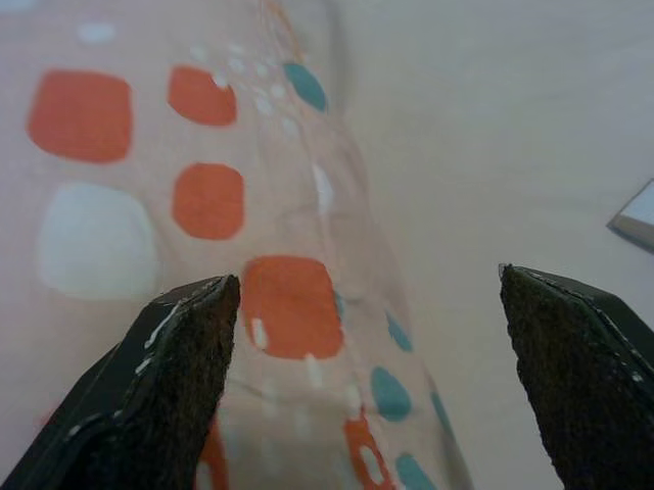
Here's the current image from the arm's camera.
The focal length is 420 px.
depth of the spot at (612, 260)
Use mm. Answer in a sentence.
The spot at (612, 260) appears at a camera distance of 194 mm.
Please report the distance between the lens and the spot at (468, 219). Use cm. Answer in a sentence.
From the viewpoint of this photo, the spot at (468, 219) is 22.5 cm away.
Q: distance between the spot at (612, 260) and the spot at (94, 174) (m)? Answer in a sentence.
A string stretched from the spot at (612, 260) to the spot at (94, 174) would measure 0.214 m.
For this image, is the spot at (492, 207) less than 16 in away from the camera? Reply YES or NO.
YES
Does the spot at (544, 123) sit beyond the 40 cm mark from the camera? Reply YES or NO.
NO
